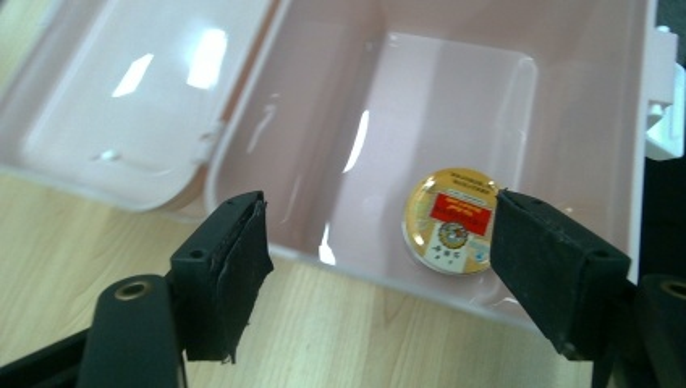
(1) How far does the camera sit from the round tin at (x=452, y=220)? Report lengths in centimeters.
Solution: Approximately 23.0 cm
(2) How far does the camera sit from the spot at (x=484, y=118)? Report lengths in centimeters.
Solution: Approximately 27.4 cm
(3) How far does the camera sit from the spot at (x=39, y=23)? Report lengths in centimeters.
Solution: Approximately 36.8 cm
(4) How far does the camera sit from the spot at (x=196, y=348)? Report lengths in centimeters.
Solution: Approximately 7.3 cm
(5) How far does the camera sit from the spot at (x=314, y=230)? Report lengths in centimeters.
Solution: Approximately 26.6 cm
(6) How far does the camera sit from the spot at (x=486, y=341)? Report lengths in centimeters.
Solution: Approximately 23.0 cm
